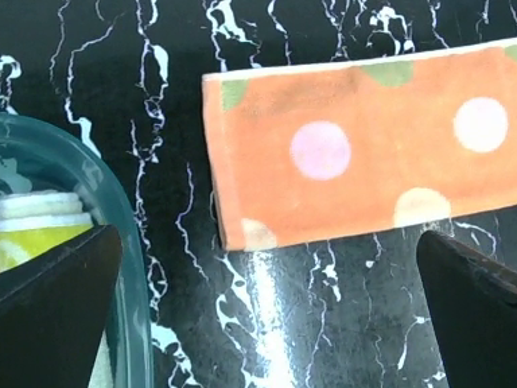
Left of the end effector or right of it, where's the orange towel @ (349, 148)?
right

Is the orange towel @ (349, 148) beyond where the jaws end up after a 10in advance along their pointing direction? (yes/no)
no

